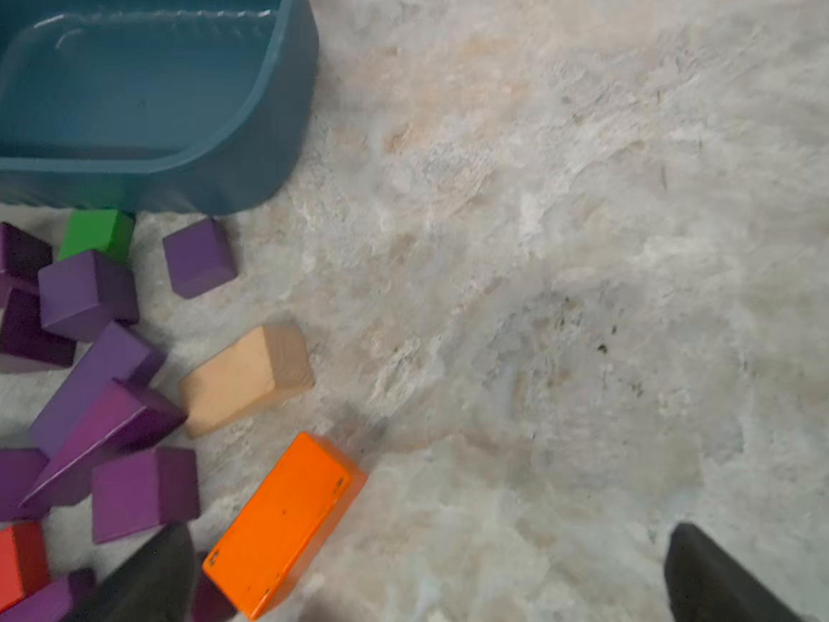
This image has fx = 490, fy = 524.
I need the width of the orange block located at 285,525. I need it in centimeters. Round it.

~4 centimetres

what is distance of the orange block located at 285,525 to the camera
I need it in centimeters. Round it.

~21 centimetres

